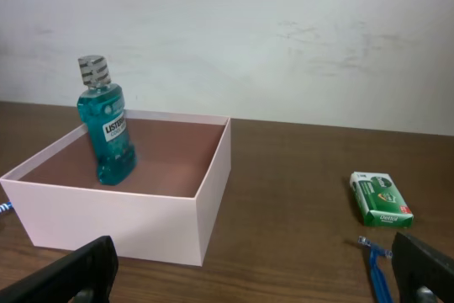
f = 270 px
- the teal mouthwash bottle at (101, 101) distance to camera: 13.4 inches
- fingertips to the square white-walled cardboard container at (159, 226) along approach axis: 5.2 inches
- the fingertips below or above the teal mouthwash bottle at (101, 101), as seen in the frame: below
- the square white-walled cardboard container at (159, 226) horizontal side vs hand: left
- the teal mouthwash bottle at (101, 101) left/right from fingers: left 7.3 inches
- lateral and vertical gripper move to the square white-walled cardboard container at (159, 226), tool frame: left 3.3 inches and down 4.0 inches
